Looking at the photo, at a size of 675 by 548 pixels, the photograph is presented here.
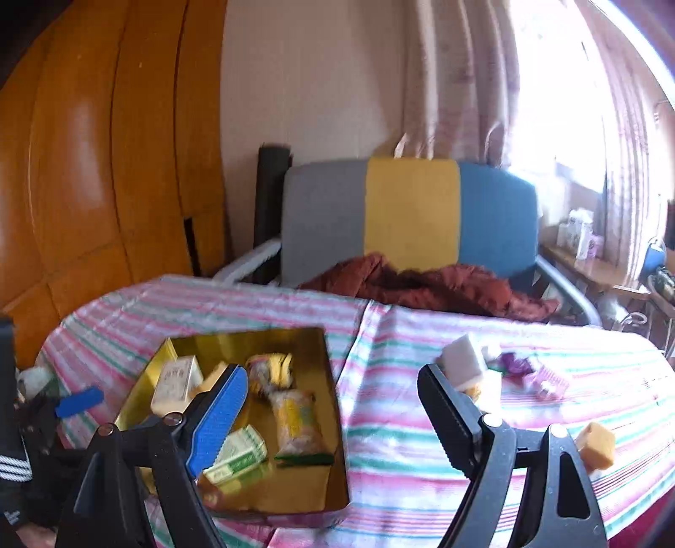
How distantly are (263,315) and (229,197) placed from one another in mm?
1177

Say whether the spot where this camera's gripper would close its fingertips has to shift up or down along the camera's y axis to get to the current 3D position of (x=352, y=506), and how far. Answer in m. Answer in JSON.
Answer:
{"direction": "down", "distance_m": 0.167}

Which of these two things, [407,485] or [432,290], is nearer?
[407,485]

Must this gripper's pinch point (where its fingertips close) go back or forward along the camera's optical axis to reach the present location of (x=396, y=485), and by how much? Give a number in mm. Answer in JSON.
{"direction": "forward", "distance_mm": 75}

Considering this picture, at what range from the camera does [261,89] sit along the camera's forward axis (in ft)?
3.510

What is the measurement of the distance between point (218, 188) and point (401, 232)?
106.6 cm

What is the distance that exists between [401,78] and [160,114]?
114.7 centimetres

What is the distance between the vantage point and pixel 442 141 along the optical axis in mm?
948

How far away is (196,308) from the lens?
0.565 metres

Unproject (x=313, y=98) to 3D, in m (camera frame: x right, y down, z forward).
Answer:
(-0.093, -1.007, 1.046)

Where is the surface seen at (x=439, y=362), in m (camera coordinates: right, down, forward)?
(0.170, 0.107, 0.374)

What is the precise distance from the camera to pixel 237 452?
0.683ft

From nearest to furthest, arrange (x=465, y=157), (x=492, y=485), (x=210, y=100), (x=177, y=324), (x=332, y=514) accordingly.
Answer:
(x=492, y=485) → (x=332, y=514) → (x=177, y=324) → (x=465, y=157) → (x=210, y=100)

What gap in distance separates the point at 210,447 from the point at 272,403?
235 mm

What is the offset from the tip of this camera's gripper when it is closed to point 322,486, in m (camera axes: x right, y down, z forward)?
(-0.010, 0.158, 0.081)

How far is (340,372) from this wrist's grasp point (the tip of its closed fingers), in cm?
24.9

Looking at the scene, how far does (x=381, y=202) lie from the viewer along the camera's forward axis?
0.962m

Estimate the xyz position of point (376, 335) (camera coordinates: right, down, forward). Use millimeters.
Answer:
(82, 75, 461)

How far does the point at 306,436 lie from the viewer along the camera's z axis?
9.70 inches

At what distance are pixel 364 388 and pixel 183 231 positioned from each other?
1.178 meters

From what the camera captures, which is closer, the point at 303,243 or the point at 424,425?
the point at 424,425

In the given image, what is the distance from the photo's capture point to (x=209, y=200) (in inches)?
49.67

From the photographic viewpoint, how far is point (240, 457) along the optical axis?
0.681 feet

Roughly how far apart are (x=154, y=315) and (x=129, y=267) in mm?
500

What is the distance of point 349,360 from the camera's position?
38.9 centimetres

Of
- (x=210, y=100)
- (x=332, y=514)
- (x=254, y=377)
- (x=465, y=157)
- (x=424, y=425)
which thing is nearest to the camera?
(x=332, y=514)

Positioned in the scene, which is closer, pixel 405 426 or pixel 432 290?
pixel 405 426
